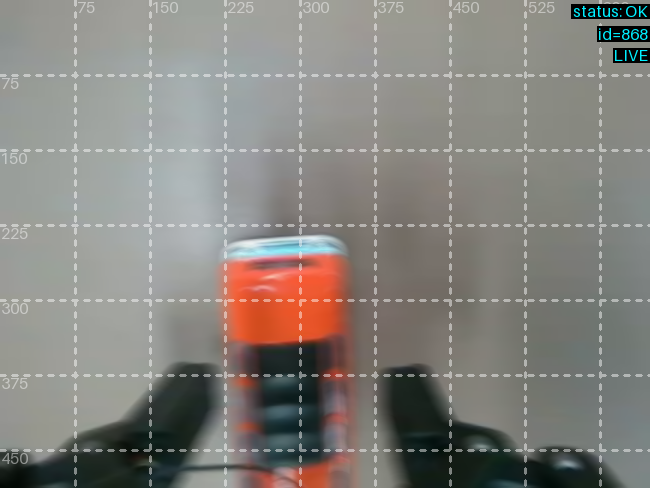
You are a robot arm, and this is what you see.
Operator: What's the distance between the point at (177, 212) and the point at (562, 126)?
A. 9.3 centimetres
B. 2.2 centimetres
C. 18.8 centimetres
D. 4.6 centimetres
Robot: C. 18.8 centimetres
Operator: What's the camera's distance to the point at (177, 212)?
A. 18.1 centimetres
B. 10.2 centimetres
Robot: A. 18.1 centimetres
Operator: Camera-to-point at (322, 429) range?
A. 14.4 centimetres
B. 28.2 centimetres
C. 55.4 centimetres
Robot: A. 14.4 centimetres
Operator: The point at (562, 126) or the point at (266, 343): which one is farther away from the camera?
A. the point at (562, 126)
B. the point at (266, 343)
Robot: A. the point at (562, 126)
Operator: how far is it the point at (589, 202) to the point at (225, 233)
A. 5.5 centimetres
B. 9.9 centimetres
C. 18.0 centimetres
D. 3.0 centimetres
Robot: C. 18.0 centimetres
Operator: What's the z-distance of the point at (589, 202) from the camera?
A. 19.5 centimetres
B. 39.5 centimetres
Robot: A. 19.5 centimetres
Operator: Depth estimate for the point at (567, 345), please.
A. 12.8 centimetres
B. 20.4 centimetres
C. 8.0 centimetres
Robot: B. 20.4 centimetres
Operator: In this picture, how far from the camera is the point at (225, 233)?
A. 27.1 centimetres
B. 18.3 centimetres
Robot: B. 18.3 centimetres
